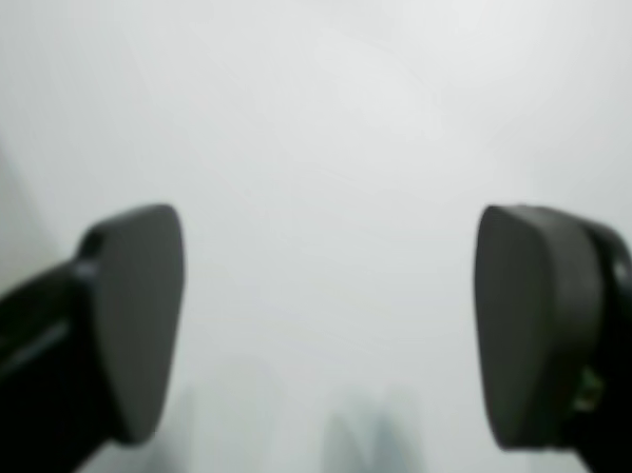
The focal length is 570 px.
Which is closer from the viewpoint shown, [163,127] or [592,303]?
[592,303]

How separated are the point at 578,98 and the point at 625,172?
27 mm

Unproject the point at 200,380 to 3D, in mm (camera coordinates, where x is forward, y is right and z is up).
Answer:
(184, -37, -47)

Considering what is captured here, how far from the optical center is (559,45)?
0.18m

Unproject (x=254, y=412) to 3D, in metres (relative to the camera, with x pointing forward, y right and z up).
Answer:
(0.181, -0.019, -0.057)

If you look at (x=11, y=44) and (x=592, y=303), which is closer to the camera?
(x=592, y=303)

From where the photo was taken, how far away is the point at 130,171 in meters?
0.19

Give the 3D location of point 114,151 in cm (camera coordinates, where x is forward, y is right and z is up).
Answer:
(19.3, -6.6, 2.8)

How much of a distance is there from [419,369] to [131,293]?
0.11 metres

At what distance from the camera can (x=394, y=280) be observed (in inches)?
7.14

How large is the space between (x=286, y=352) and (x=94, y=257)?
11.2 centimetres

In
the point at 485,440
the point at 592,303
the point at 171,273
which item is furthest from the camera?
the point at 485,440

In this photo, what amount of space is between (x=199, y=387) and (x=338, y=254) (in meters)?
0.06

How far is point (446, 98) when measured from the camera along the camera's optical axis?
0.608 ft

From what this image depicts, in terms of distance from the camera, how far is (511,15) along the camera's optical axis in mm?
186

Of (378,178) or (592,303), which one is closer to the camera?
(592,303)

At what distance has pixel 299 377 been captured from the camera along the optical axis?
7.13 inches

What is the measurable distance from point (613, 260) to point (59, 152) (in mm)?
175

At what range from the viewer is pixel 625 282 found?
0.07 m

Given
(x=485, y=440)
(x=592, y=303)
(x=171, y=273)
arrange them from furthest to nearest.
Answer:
(x=485, y=440)
(x=171, y=273)
(x=592, y=303)

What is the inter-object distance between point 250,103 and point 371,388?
100mm

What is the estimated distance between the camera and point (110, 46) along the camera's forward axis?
0.646ft

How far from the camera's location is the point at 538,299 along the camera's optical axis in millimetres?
77
